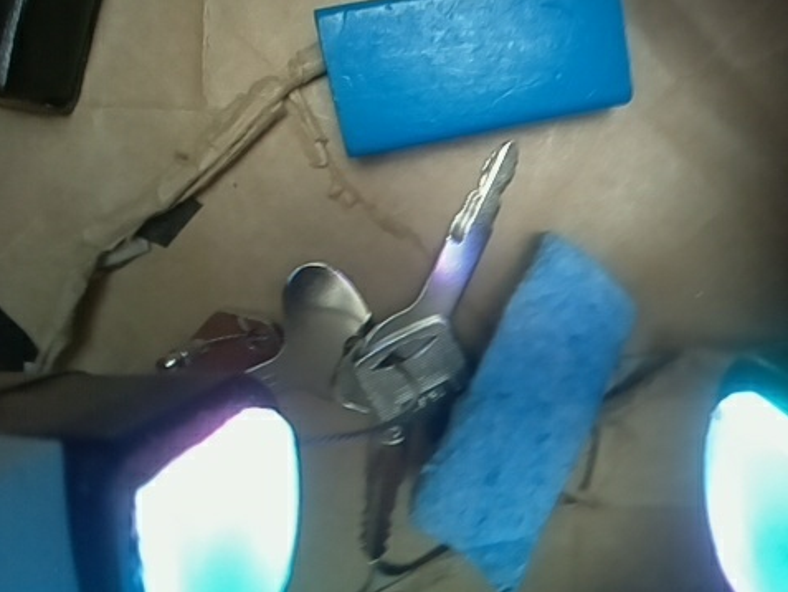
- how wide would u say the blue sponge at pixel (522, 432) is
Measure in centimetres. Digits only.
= 2.8
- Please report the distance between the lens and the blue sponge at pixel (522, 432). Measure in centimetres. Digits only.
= 10.8
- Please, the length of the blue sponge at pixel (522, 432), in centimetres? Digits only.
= 6.4
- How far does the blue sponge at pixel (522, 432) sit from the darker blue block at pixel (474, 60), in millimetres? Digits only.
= 75
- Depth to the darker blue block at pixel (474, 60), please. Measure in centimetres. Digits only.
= 10.9
